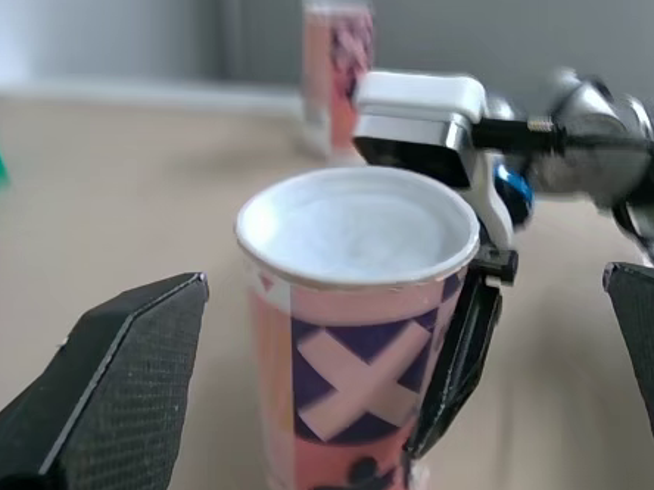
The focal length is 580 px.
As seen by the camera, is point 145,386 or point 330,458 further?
point 330,458

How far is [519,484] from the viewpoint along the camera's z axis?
254 mm

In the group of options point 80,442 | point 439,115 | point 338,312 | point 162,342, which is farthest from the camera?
point 439,115

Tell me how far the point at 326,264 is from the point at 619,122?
0.753 feet

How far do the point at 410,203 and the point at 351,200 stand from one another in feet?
0.061

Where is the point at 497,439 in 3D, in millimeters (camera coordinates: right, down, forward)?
(83, 95, 277)

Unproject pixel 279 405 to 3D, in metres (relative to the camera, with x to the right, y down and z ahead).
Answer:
(-0.014, 0.047, 0.174)

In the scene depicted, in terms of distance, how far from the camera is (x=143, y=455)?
0.075 meters

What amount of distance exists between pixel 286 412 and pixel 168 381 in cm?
9.2

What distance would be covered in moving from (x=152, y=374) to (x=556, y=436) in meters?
0.251

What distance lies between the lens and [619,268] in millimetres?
98

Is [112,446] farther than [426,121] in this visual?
No

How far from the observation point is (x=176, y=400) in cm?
8.9

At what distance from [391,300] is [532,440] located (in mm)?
174

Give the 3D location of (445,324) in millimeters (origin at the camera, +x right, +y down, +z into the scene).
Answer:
(36, 24, 171)

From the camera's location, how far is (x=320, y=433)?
171 millimetres

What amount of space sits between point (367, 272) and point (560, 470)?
0.175m

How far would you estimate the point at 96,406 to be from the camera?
6.5 cm

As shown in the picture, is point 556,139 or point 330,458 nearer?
point 330,458

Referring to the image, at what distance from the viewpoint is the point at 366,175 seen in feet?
0.619

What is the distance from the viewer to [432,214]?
17.4 centimetres

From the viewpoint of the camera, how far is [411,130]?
8.71 inches

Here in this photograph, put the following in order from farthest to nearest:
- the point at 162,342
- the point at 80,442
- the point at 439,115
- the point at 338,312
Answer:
the point at 439,115 > the point at 338,312 > the point at 162,342 > the point at 80,442
